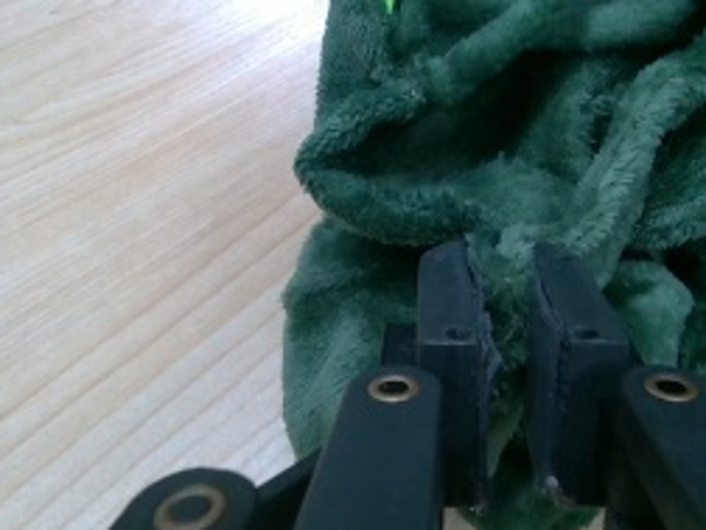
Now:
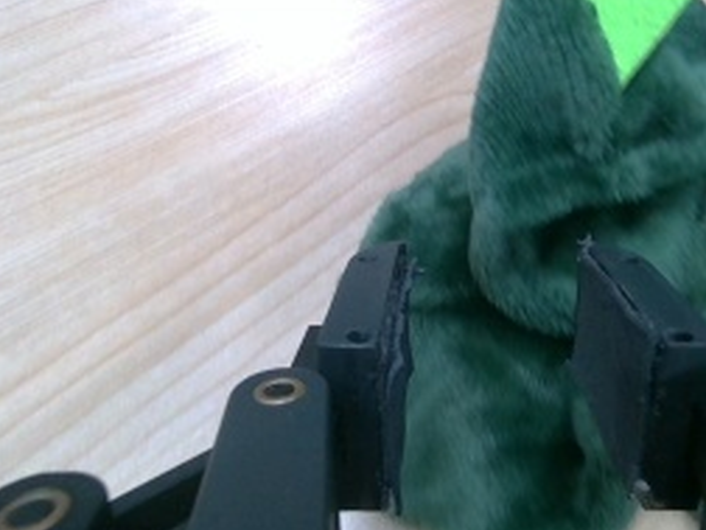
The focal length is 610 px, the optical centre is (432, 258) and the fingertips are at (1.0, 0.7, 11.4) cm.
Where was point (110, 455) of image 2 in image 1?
[94, 488]
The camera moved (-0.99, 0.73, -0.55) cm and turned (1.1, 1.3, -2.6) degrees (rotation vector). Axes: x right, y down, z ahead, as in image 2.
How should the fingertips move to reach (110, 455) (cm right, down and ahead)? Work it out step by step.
Match in image 1: (94, 488)
Lens distortion: small
Corrected for the turn = (94, 488) rotated by (-1.1, -1.3, 2.6) degrees = (62, 488)
Disparity in x = 62 − 110 = -48 px
Pixels from centre = 62 − 432 = -370 px
Depth = (focal length × move right − pixels from centre × move ahead) ÷ disparity = (610 × (-0.99) − (-370) × (-0.55)) ÷ (-48) = (-603.9 − 203.5) ÷ (-48) = -807.4 ÷ (-48) = 16.8 cm
Right of the camera = (x − centre x) × depth ÷ focal length = (110 − 432) × 16.8 ÷ 610 = -8.9 cm
Down from the camera = (y − centre y) × depth ÷ focal length = (455 − 258) × 16.8 ÷ 610 = 5.4 cm
Offset = (right, down, depth) − fingertips = (-8.9, 5.4, 16.8) − (1.0, 0.7, 11.4) = (-9.9, 4.7, 5.4) cm
Between the fingers? no
